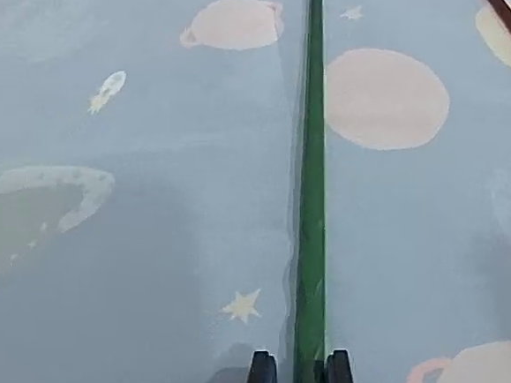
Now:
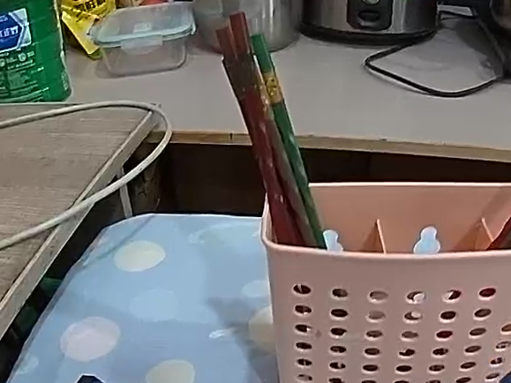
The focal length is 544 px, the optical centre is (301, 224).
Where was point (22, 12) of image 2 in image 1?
out of view
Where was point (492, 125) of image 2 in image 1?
out of view
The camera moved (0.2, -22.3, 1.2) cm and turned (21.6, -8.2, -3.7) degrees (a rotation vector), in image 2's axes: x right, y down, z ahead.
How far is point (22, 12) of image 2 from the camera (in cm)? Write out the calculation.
In image 1: out of view, so can't triangulate
Depth by eye ≈ 57.7 cm
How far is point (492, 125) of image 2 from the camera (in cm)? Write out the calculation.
In image 1: out of view, so can't triangulate
Depth by eye ≈ 61.9 cm
